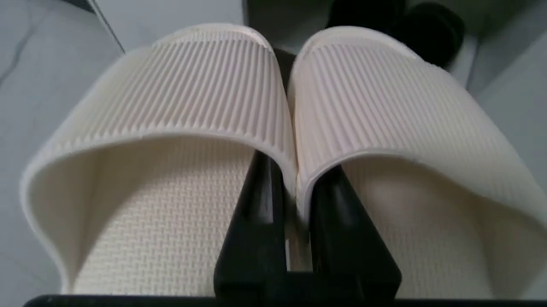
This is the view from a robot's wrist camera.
Tell me the distance from the viewpoint to the point at (58, 221). -> 16.5 cm
distance camera the point at (88, 18) -> 76.7 cm
Which is closest to the camera between the point at (36, 145) and the point at (58, 229)? -> the point at (58, 229)
